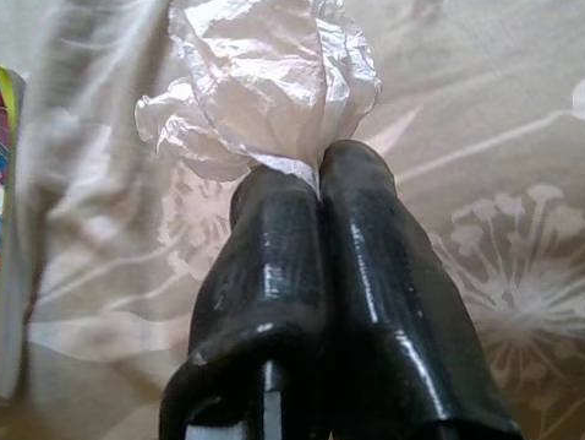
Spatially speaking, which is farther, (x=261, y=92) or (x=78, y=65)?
(x=78, y=65)

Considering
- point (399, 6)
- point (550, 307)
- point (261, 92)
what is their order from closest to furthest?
1. point (261, 92)
2. point (550, 307)
3. point (399, 6)

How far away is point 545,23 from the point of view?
199mm

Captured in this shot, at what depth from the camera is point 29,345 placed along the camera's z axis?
7.27 inches

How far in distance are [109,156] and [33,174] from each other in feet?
0.107

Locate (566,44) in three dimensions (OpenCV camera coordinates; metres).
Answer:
(0.110, -0.071, 0.194)

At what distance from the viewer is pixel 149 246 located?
20.3 centimetres

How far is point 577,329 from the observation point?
18.3 centimetres

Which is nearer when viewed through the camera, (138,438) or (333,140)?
(333,140)

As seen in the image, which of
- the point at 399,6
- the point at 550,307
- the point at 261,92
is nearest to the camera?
the point at 261,92

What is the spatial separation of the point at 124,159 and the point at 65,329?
77 mm

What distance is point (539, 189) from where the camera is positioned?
0.588ft

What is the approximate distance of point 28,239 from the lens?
7.97 inches

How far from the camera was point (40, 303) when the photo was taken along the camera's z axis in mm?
191

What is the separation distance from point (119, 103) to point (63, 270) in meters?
0.083

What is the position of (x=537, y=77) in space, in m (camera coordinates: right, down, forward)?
(0.097, -0.056, 0.192)

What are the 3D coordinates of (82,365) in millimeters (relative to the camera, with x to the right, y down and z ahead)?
(-80, 56, 186)

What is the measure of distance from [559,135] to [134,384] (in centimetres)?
19.0

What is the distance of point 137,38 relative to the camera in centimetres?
24.6

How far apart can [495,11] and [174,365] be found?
0.651ft

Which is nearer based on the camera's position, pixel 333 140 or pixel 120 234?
pixel 333 140

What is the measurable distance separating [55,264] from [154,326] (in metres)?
0.049

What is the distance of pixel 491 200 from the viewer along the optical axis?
0.181 meters
